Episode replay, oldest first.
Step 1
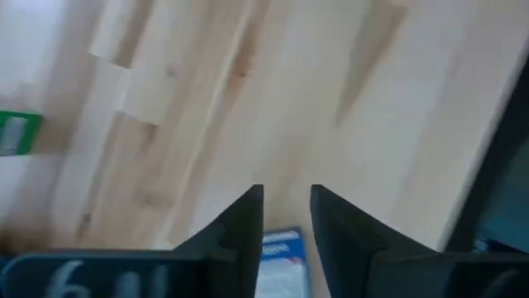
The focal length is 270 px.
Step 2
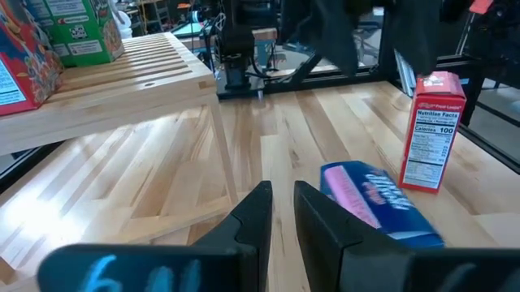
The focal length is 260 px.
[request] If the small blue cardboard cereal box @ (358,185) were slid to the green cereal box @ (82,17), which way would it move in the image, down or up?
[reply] up
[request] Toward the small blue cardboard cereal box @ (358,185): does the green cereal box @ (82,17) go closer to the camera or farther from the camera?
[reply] closer
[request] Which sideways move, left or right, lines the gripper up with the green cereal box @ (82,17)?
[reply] left
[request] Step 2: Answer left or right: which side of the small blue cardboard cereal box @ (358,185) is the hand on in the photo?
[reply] left
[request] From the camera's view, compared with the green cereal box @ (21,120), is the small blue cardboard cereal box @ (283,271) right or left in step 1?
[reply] right
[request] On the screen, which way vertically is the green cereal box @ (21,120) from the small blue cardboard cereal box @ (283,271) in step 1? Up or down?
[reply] up
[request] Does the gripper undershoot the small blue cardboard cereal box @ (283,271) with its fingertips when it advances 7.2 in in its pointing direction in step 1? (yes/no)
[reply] no
